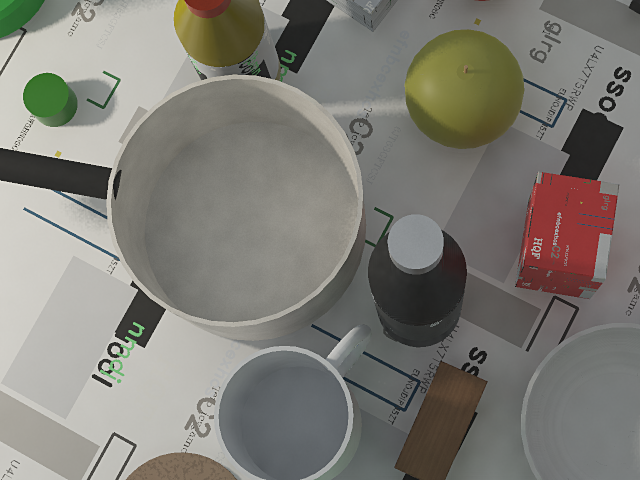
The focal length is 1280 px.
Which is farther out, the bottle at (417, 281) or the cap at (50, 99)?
the cap
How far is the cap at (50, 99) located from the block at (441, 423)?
368 millimetres
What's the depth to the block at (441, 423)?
854 millimetres
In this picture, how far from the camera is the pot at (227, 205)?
933 millimetres
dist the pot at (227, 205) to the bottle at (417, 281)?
251 millimetres
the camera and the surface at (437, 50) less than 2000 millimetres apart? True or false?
true
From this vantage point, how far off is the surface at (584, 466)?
875 millimetres
